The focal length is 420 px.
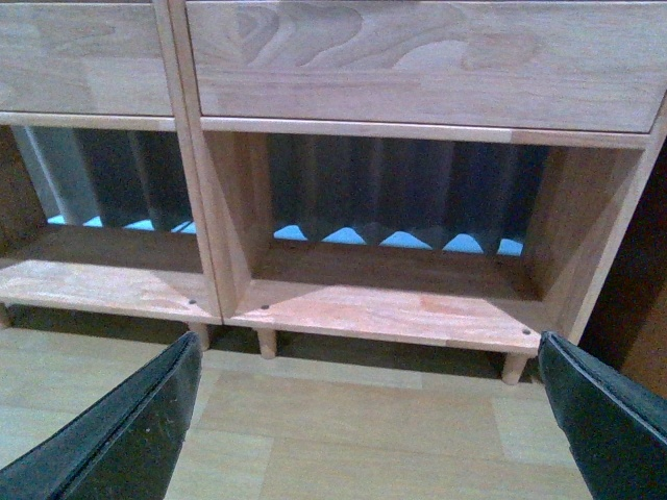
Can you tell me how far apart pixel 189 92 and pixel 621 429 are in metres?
0.555

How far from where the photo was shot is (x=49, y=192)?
0.974 metres

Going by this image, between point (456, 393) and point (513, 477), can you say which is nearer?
point (513, 477)

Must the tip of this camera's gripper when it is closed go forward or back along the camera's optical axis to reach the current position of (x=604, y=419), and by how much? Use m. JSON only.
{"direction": "back", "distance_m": 0.021}

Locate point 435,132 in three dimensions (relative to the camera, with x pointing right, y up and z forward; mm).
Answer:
(121, 146, 495)

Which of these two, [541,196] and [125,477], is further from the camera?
[541,196]

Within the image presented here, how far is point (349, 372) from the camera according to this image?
771mm

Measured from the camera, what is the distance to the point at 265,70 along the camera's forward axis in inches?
19.69

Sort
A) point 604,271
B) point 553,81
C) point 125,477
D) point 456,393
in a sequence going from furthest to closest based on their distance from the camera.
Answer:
point 456,393, point 604,271, point 553,81, point 125,477

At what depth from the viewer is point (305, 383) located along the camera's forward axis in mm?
751

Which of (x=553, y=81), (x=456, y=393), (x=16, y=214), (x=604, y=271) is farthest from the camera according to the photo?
(x=16, y=214)

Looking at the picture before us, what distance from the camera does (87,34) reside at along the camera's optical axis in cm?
50.4

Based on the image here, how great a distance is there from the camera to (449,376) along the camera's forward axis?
75.9 cm

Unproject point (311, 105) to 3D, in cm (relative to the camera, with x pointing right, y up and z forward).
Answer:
(-2.8, 18.5, 51.2)

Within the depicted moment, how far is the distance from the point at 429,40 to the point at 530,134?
0.161m

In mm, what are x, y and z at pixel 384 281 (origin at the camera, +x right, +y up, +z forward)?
(101, -54, 839)

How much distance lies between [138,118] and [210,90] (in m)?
0.110

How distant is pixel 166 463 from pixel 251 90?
0.503 m

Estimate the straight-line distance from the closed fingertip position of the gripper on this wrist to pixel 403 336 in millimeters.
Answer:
643

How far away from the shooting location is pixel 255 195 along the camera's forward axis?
0.782m

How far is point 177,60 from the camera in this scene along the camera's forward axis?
1.617 feet

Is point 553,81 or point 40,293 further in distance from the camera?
point 40,293

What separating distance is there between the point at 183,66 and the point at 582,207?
59.1 cm

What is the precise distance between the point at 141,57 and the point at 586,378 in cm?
57.9

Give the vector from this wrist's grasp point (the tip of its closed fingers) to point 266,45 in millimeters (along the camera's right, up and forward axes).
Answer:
(-87, 269, 384)

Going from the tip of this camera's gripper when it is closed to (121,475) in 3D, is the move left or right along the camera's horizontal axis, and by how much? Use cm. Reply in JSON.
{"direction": "left", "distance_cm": 4.4}

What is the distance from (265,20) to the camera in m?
0.471
